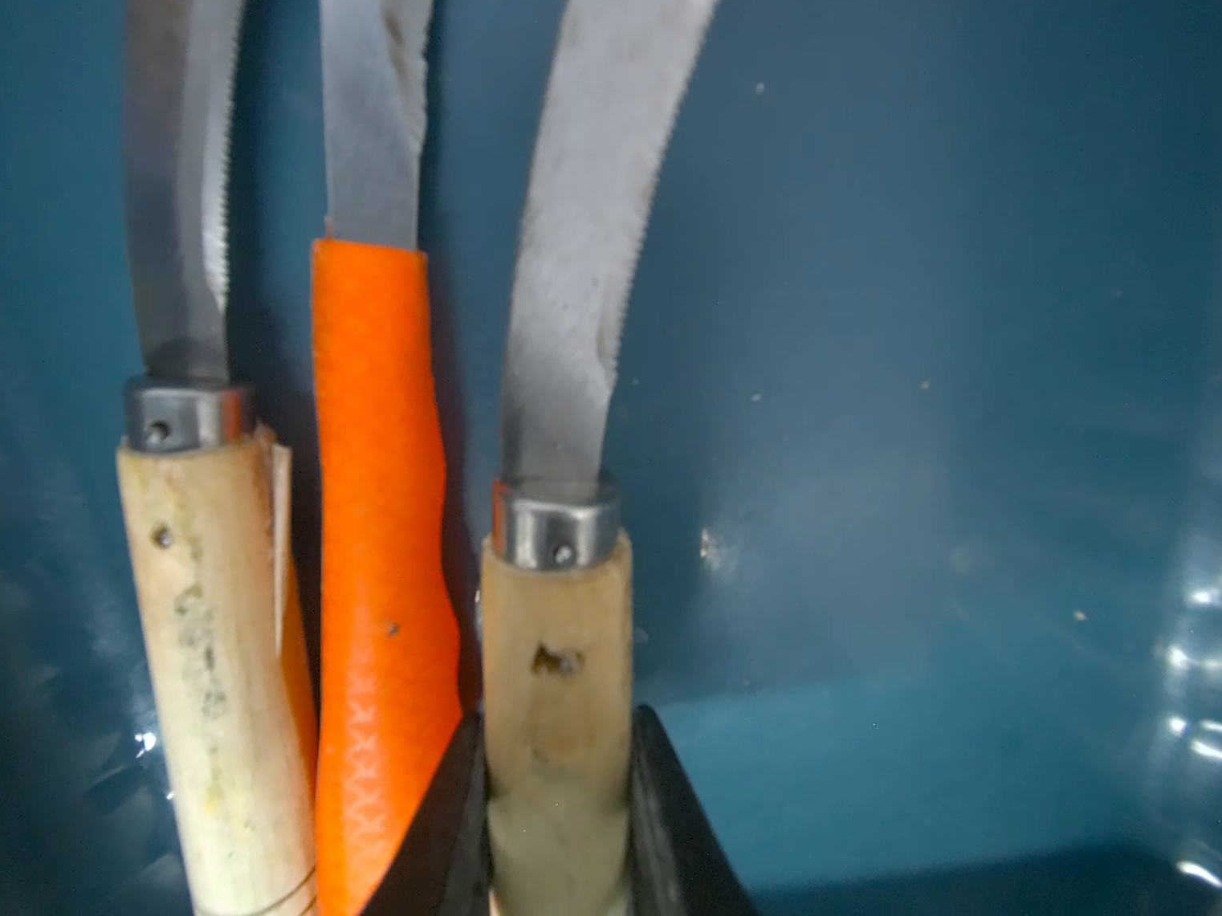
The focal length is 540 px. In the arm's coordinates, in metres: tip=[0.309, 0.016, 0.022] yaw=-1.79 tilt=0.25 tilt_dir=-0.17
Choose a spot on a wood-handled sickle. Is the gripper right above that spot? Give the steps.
Wood-handled sickle: at (556, 612)
Going straight down, the gripper lands at: (561, 741)
Gap right in the picture ≈ -0.001 m
Gap up in the picture ≈ 0.037 m
Picture right, in the arm's axes = (cos(yaw), sin(yaw)) = (cos(-1.79), sin(-1.79)) = (-0.217, -0.976)
Picture up, in the arm's axes = (-sin(yaw), cos(yaw)) = (0.976, -0.217)
Move = gap right * picture right + gap up * picture up = -0.001 * (-0.217, -0.976) + 0.037 * (0.976, -0.217) = (0.036, -0.007) m
New position = tip + move = (0.309, 0.016) + (0.036, -0.007) = (0.345, 0.009) m
Length of the move = sqrt(0.036^2 + (-0.007)^2) = 0.037 m
Lined up (within 0.02 m)? 0.037 >= 0.02, so no
